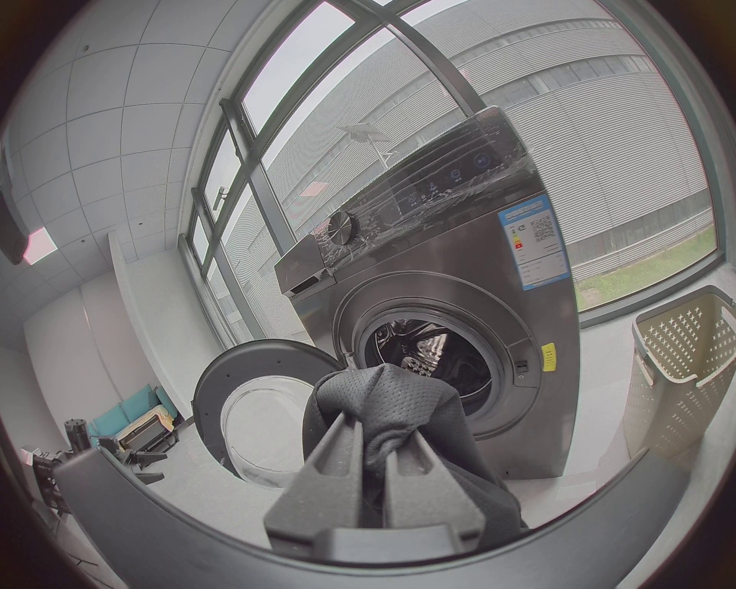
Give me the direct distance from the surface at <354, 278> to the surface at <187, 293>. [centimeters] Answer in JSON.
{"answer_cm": 413.5}
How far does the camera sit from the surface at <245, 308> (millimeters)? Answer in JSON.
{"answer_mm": 2404}
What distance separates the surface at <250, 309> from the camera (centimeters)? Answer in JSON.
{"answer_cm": 242.2}
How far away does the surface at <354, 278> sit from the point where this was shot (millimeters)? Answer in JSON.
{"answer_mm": 374}
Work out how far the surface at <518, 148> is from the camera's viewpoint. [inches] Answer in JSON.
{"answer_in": 6.4}
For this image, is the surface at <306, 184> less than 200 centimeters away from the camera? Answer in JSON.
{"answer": true}
